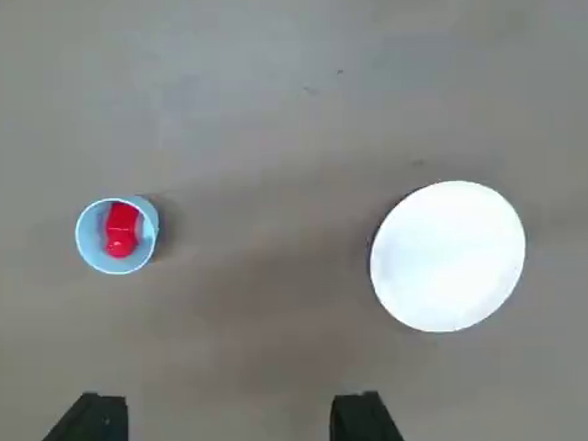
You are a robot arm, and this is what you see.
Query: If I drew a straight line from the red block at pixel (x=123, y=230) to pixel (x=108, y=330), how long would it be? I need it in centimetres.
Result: About 15.0 centimeters.
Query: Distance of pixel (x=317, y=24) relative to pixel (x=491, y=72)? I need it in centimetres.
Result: About 19.9 centimeters.
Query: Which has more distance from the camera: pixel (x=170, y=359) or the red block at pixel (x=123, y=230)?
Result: Pixel (x=170, y=359).
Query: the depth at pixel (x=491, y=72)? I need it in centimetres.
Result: About 54.6 centimeters.
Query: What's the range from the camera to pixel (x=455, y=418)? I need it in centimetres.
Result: About 63.6 centimeters.
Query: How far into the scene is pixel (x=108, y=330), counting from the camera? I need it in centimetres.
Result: About 55.8 centimeters.
